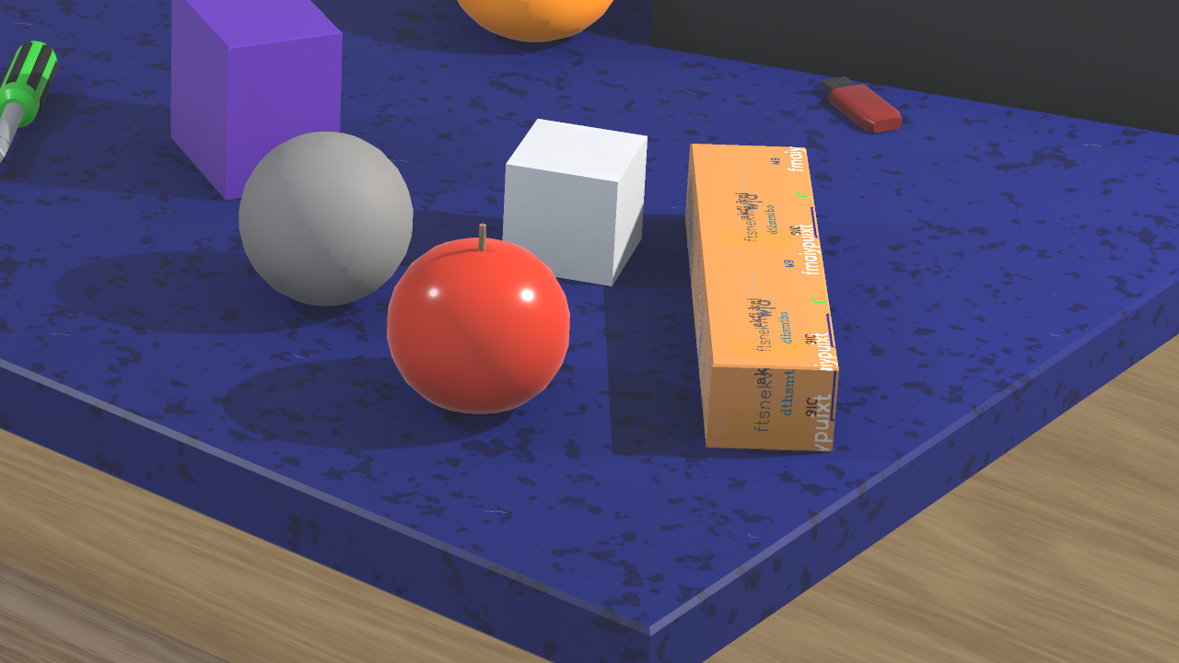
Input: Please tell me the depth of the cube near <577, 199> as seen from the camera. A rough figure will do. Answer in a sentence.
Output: The scene depth at the cube near <577, 199> is 6 feet.
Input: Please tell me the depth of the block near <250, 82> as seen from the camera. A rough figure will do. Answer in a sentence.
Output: The scene depth at the block near <250, 82> is 6 feet.
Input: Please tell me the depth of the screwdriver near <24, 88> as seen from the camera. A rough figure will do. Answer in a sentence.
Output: The scene depth at the screwdriver near <24, 88> is 6 feet.
